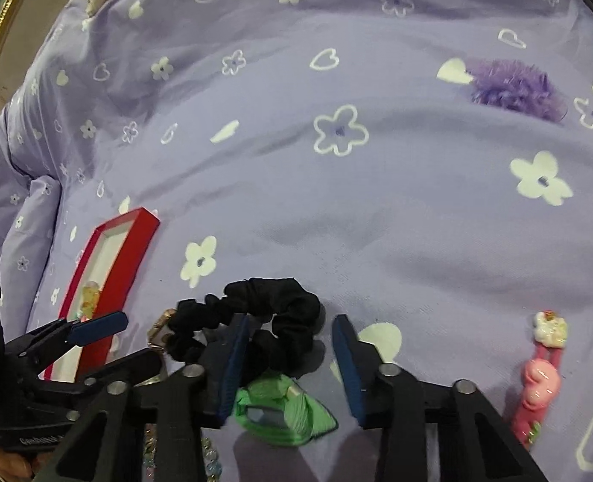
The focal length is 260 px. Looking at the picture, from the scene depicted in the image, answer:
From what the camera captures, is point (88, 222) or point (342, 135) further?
point (88, 222)

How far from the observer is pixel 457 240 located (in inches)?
4.47

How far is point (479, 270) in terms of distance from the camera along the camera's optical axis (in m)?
0.102

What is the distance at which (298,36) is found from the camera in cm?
27.3

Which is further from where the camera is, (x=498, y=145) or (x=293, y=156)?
(x=293, y=156)

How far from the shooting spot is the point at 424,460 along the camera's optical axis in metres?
0.040

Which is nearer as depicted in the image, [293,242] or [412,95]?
[293,242]

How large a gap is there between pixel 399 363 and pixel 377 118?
157mm

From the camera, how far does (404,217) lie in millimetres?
133

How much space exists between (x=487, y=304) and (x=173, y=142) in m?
0.384

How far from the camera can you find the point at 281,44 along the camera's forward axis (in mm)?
284

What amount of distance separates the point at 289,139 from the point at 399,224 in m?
0.121

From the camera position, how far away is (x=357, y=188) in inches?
6.15

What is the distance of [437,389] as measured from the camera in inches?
2.66

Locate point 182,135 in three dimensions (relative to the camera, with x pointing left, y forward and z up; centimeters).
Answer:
(15.4, 31.6, 14.6)

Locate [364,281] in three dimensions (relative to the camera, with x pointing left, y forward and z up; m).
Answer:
(-0.034, 0.128, -0.020)

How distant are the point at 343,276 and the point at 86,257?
0.432 meters

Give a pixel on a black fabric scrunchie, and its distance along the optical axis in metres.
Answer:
(266, 306), 0.132 metres

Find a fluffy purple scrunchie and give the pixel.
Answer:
(514,84)
